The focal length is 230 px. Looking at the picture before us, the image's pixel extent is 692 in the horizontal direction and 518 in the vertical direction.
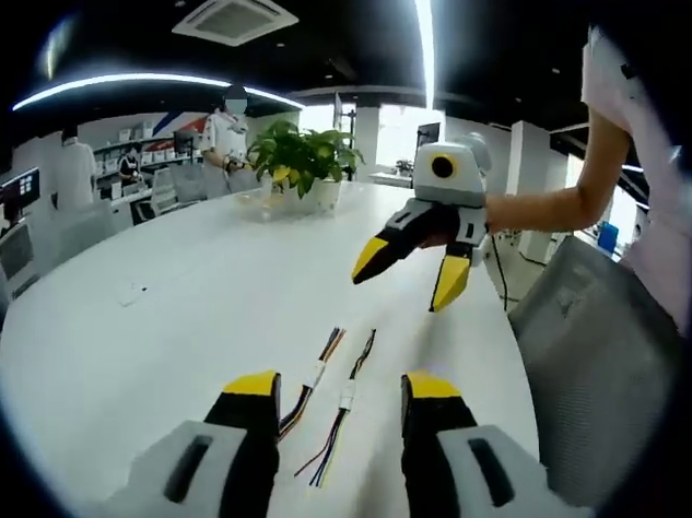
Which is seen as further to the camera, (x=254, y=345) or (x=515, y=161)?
(x=515, y=161)

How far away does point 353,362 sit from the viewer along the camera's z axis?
0.735ft

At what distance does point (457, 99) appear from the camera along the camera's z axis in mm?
3464

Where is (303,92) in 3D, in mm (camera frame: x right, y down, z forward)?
(-1039, -4098, 4479)

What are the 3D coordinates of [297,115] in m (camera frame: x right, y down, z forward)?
(-1.260, -3.795, 5.106)

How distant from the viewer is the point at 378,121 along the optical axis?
4.77 meters

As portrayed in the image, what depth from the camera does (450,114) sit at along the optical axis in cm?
421.2

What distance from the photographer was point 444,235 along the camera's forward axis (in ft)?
0.79

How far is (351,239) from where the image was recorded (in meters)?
0.55

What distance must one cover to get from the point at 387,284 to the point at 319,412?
0.801 ft

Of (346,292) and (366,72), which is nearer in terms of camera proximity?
(346,292)

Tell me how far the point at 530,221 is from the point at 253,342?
408mm

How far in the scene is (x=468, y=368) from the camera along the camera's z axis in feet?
0.69

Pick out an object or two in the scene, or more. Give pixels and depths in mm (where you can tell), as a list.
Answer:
- grey chair (594, 346)
- white counter (161, 326): 228 mm
- potted plant (303, 161): 645 mm

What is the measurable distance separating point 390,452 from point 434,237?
0.727 ft

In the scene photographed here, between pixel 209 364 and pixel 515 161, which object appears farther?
pixel 515 161

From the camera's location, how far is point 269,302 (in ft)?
1.01

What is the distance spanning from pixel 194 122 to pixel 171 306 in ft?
19.06
